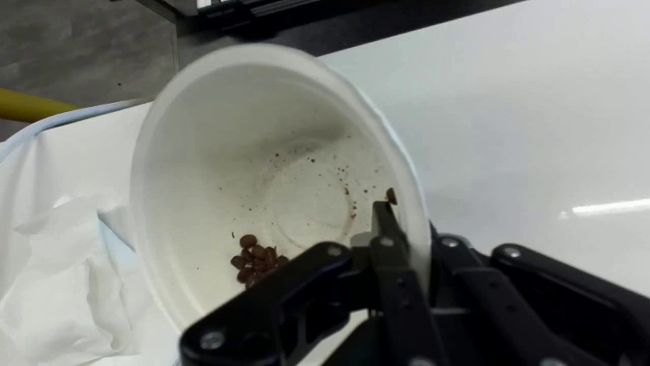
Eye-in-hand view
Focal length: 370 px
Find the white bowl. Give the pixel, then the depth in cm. (x=244, y=112), 18.5 centimetres
